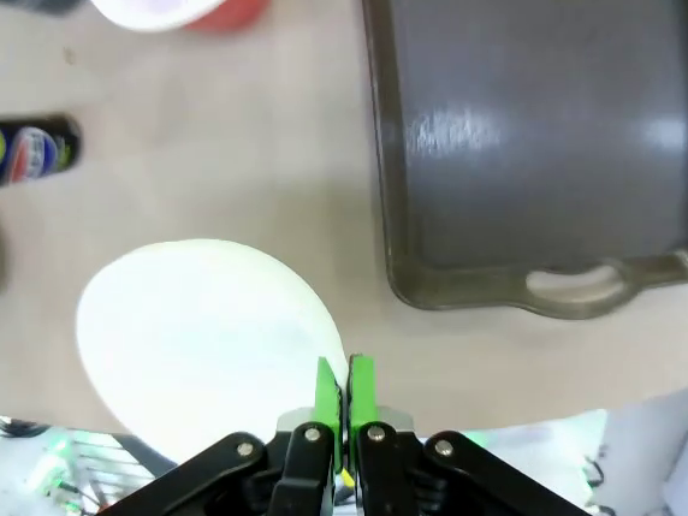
- the spot at pixel column 508, row 332 behind the spot at pixel column 597, row 128 (depth) (cm): 5
